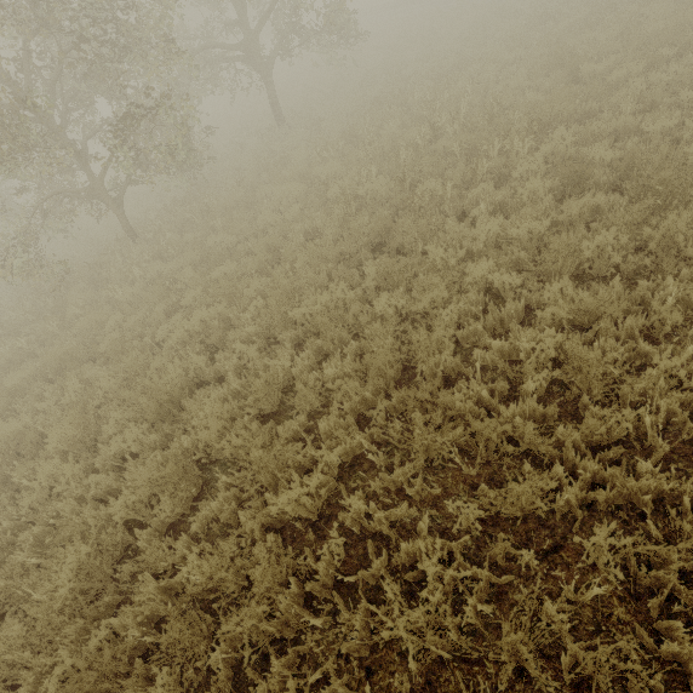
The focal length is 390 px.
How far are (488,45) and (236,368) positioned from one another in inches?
575

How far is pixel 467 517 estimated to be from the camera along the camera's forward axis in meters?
3.55

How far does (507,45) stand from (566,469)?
1484 cm

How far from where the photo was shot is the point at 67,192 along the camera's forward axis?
11155 millimetres

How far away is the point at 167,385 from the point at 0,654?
11.4ft

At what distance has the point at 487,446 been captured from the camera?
12.7ft

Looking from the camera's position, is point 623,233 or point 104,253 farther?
point 104,253

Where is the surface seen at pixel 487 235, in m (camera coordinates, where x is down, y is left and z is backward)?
(-1.76, -2.25, -6.24)

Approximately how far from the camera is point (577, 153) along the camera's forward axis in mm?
7231

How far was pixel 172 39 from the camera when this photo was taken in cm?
917

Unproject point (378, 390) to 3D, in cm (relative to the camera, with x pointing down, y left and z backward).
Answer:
(58, -41, -498)

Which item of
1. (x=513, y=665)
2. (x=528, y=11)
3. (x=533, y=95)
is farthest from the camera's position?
(x=528, y=11)

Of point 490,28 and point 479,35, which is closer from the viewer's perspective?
point 479,35

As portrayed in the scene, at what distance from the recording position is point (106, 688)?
11.2ft

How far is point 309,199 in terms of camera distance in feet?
33.3

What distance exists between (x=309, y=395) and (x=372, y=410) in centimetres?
97

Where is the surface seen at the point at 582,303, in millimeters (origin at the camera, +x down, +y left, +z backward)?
(-481, -2672, -4416)

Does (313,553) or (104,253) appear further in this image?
(104,253)

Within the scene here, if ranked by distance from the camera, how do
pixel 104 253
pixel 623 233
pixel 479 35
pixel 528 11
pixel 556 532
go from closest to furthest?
pixel 556 532 → pixel 623 233 → pixel 104 253 → pixel 479 35 → pixel 528 11

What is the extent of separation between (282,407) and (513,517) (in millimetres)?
3294

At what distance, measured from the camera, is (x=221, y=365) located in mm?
6571

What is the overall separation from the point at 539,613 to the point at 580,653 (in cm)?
47

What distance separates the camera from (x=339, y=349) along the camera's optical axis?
5591 mm
